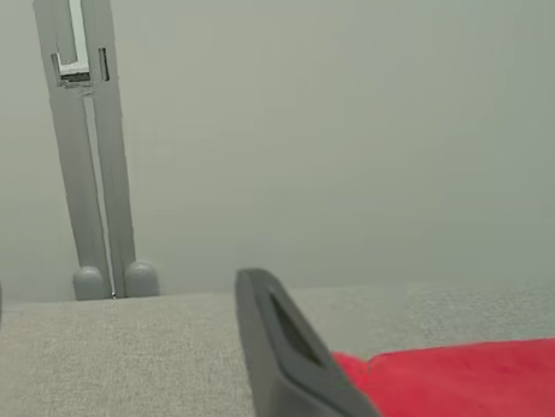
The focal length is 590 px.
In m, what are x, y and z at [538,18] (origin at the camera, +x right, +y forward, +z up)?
(0.243, 0.677, 0.183)

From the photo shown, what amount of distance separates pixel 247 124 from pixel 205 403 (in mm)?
401

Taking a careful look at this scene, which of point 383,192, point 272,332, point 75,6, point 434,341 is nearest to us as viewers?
point 272,332

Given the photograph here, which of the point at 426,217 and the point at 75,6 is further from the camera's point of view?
the point at 426,217

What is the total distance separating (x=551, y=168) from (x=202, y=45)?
0.398 metres

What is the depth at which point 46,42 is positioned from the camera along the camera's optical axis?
1.963ft

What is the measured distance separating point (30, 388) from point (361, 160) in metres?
0.476

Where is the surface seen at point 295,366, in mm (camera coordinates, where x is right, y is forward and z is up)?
(2, 87, -22)

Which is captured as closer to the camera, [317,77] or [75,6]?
[75,6]

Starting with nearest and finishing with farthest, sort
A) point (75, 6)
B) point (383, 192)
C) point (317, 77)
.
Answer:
point (75, 6), point (317, 77), point (383, 192)

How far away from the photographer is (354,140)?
2.291 feet

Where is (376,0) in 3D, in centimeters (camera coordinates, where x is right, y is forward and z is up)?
(9.1, 64.3, 20.2)

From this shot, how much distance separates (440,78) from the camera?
0.686m

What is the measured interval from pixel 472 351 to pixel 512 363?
0.069ft

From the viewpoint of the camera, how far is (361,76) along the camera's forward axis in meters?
0.672

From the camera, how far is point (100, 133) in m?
0.649

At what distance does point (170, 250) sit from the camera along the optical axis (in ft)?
2.361

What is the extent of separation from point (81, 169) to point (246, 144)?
188mm

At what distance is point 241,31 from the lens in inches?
24.88

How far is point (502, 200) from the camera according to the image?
2.475 feet

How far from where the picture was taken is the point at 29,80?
0.609 m

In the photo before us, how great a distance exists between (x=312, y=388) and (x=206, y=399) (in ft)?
0.854

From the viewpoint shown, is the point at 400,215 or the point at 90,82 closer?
the point at 90,82
